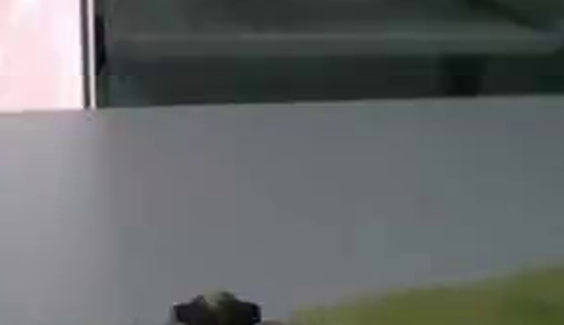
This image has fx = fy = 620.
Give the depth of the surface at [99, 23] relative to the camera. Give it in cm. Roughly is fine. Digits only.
93
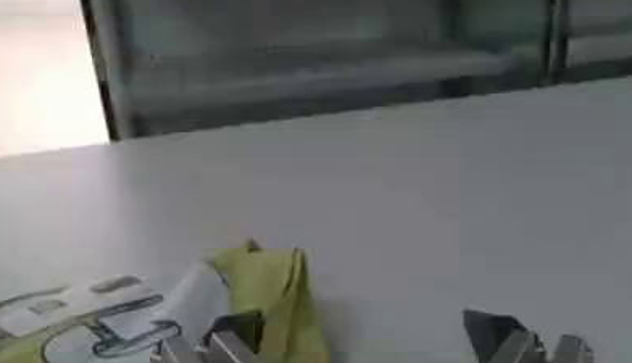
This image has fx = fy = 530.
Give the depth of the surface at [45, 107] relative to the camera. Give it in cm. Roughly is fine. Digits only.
161
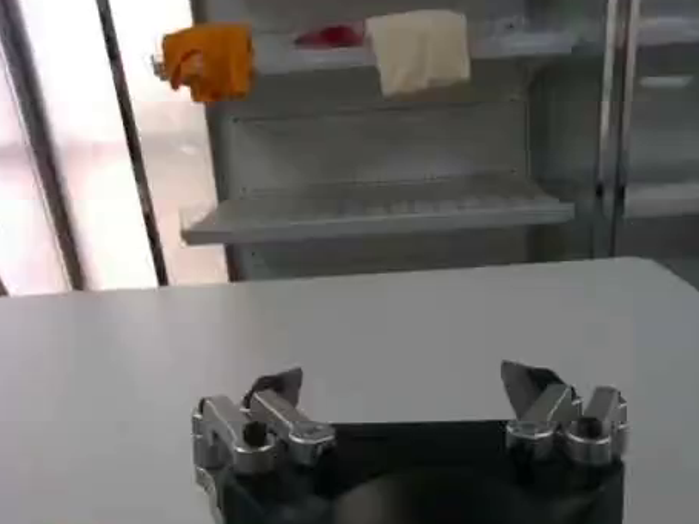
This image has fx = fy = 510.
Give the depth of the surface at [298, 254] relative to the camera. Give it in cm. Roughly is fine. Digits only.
156
